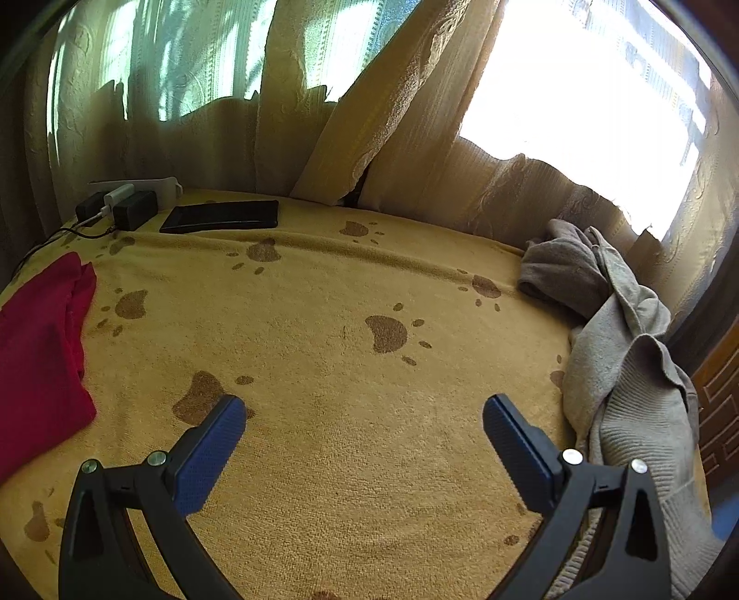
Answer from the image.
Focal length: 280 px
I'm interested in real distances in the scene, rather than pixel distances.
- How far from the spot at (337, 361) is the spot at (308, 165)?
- The Euclidean distance from the spot at (308, 165) to the spot at (337, 361) measures 272 mm.
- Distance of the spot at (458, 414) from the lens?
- The camera sees the spot at (458, 414) at a depth of 197 mm.
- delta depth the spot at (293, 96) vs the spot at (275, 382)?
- With the spot at (275, 382) set to zero depth, the spot at (293, 96) sits at 90 mm.
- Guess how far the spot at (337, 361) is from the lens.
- In camera coordinates, the spot at (337, 361) has a depth of 214 mm.
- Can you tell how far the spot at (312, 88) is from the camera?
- From the viewpoint of this photo, the spot at (312, 88) is 286 mm away.
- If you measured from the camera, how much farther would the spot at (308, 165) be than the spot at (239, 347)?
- Along the viewing axis, the spot at (308, 165) lies beyond the spot at (239, 347) by 134 mm.
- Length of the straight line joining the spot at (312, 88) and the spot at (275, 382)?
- The spot at (275, 382) lies at a distance from the spot at (312, 88) of about 363 mm.
